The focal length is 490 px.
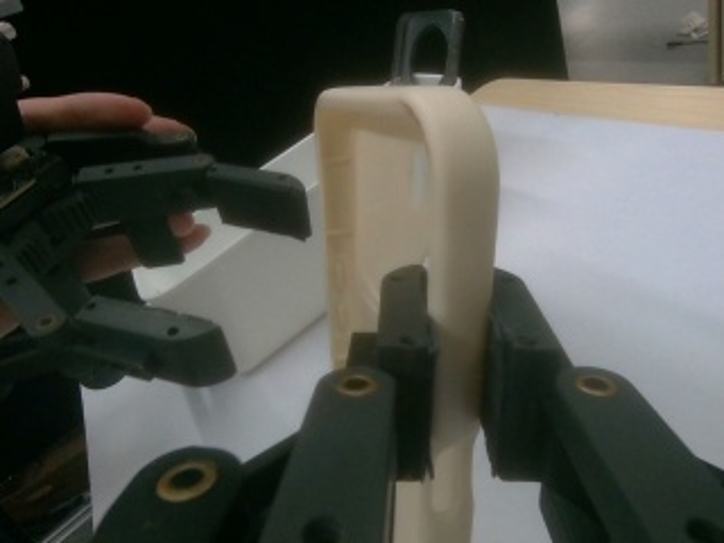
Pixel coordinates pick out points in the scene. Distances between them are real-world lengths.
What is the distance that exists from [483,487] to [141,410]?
28.6 centimetres

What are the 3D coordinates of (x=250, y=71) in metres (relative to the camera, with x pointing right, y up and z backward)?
(-0.214, 0.387, -0.968)

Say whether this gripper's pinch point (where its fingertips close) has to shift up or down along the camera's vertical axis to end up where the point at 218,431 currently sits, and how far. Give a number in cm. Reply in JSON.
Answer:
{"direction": "down", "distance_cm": 10.2}

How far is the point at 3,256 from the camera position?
6.14 inches

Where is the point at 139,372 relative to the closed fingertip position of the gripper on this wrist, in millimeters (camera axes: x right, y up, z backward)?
(-79, -21, -29)

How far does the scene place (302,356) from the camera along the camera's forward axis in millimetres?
360

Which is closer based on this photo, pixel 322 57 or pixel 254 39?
pixel 254 39

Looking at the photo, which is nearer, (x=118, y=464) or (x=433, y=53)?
(x=118, y=464)

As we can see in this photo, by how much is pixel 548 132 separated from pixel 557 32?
43.42 inches

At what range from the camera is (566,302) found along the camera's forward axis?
28.6 cm

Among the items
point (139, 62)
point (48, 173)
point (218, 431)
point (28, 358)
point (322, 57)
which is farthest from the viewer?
point (322, 57)

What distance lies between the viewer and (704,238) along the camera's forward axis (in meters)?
0.274

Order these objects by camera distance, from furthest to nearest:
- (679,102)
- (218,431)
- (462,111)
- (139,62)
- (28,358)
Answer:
1. (139,62)
2. (679,102)
3. (218,431)
4. (28,358)
5. (462,111)

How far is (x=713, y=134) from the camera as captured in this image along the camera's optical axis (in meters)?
0.339

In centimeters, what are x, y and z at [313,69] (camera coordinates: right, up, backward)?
(-9.8, 41.8, -102.5)

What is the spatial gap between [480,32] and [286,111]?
56.2 centimetres

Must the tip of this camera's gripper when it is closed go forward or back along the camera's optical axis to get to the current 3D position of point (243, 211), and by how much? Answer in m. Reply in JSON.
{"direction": "forward", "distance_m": 0.084}

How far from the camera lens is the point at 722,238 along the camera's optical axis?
0.268 meters

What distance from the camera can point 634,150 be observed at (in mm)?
365

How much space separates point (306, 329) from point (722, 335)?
0.268 meters

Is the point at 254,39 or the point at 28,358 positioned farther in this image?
the point at 254,39

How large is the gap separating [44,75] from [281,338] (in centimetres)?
73.8

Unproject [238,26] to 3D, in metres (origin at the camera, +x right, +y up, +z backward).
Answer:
(-0.227, 0.456, -0.931)

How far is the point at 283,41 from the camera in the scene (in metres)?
0.978

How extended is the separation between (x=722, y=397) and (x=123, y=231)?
27.3 centimetres

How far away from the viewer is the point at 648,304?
25.8 cm

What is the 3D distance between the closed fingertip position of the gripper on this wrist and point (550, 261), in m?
0.233
